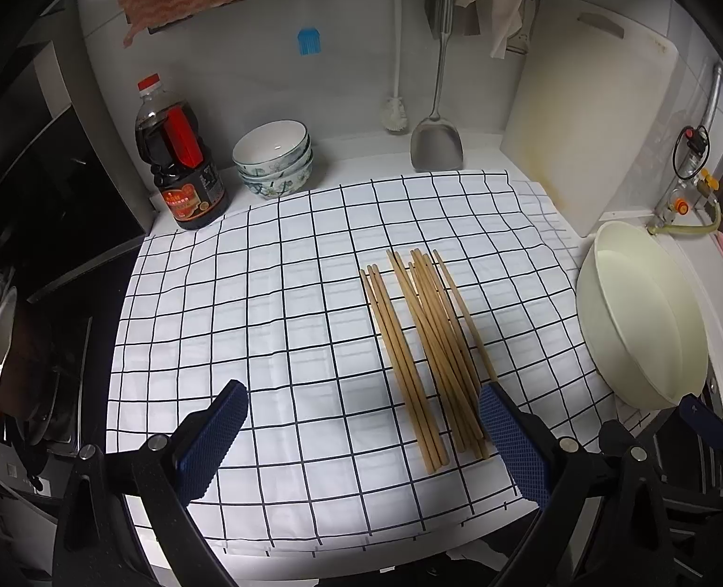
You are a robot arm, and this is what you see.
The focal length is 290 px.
> What's the range from the camera to the point at <334, 146> (centimetres)?
Roughly 46.3 centimeters
> Which is the more faraway one, the hanging metal spatula at <436, 139> or the point at <185, 156>?
The hanging metal spatula at <436, 139>
> Would you say the point at <199, 233> is behind the white black-checked cloth at <270, 317>, depth-wise, from the camera's view?
Yes
> What's the depth of the dark sauce bottle at <178, 162> in this frame (centimetres)?
Roughly 31.4 centimeters
> Find the distance between the point at <166, 163> and the camera. I need it in centimetres.
Roughly 30.4 centimeters
> What's the depth to the point at <514, 150> (centimetres)?
Roughly 47.8 centimeters
> Check which of the point at <299, 421> and the point at <319, 303> is farther from the camera.
The point at <319, 303>
